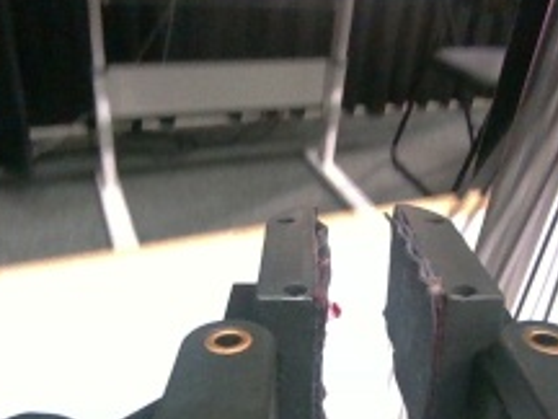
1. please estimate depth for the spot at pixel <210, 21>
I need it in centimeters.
182.1
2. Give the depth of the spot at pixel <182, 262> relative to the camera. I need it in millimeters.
443
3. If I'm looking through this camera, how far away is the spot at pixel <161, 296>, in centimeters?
40.5
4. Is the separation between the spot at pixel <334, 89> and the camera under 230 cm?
Yes.
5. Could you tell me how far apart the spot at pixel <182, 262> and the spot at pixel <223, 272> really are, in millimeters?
35
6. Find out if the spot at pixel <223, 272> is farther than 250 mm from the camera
Yes.
